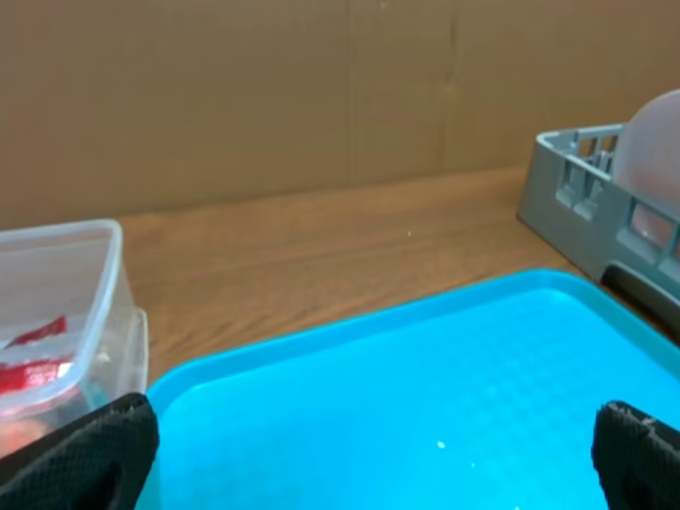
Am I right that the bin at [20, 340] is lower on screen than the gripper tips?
No.
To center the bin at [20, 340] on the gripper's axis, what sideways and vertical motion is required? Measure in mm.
You'd move 300 millimeters left and 160 millimeters down.
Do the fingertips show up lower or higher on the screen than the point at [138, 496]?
The fingertips are higher in the 2D image.
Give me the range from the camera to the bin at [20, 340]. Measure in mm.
Looks like 384 millimeters.
